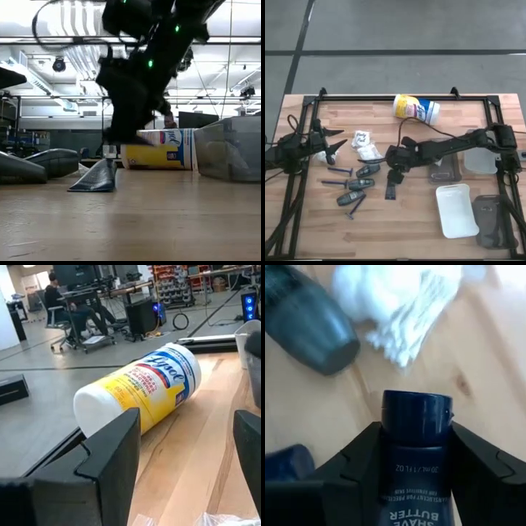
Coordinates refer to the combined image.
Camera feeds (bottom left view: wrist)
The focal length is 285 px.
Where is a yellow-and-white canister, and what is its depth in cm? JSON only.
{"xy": [138, 386], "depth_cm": 42.9}
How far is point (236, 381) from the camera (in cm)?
58.6
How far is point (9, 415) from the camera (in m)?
2.749
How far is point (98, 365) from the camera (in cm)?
360.4
